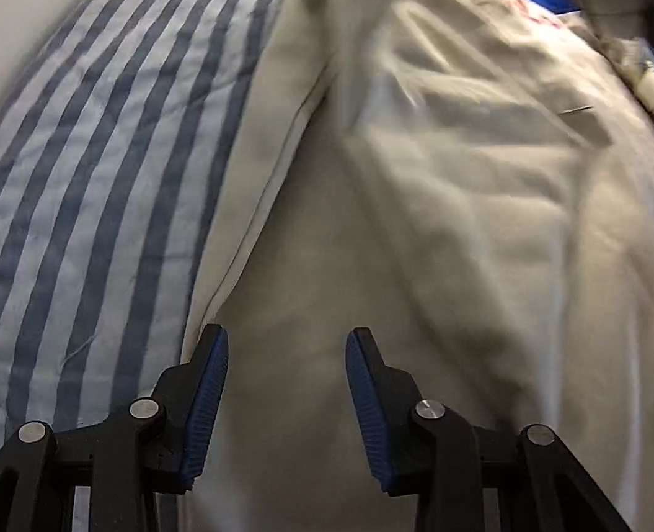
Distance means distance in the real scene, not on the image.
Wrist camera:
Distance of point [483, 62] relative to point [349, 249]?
around 19.0 centimeters
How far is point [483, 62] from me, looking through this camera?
around 23.6 centimeters
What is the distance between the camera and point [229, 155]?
around 17.6 centimeters
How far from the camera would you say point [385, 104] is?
around 19.4 centimeters
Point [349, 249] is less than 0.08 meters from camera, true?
no
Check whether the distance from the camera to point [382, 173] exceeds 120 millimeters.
yes
